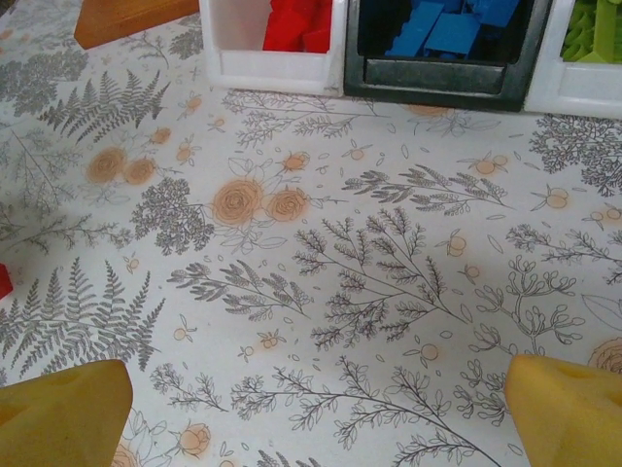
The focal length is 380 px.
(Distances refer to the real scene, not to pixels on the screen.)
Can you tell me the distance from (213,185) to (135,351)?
0.442 feet

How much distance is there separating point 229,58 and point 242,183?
0.335 feet

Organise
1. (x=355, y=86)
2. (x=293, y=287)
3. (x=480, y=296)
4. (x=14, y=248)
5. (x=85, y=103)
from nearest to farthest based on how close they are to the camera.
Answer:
(x=480, y=296), (x=293, y=287), (x=355, y=86), (x=14, y=248), (x=85, y=103)

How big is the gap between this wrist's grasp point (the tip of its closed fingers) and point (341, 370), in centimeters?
13.4

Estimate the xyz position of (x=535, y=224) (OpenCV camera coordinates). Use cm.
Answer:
(13.6, -0.5, 23.0)

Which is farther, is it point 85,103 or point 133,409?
point 85,103

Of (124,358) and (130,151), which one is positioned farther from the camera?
(130,151)

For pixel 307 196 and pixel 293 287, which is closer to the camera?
pixel 293 287

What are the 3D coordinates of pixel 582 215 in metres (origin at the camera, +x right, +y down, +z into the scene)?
(0.162, -0.011, 0.226)

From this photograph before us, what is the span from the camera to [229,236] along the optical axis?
0.28 meters

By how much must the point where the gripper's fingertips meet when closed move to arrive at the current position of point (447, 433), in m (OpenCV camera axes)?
(0.067, 0.067, 0.100)

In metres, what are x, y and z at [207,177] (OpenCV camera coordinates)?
(-0.087, -0.046, 0.310)

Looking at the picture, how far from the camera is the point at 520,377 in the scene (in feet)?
0.29

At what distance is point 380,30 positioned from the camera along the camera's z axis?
0.29 metres

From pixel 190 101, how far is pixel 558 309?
1.106 ft

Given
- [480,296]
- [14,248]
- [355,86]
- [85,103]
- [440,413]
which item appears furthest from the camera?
[85,103]

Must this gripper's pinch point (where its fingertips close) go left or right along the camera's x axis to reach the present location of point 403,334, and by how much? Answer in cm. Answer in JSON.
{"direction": "right", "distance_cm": 5.1}

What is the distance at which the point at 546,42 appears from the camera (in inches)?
8.58

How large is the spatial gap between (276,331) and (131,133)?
247 millimetres

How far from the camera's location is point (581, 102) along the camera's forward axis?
223mm

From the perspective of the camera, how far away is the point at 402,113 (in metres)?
0.29

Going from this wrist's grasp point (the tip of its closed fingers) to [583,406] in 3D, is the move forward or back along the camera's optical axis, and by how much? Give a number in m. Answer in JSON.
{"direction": "back", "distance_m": 0.025}

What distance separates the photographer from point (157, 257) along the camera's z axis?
28.6 cm

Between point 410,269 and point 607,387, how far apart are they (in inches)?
6.48

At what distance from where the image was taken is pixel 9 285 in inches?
12.01

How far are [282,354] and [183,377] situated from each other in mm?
67

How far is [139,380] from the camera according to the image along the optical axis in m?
0.24
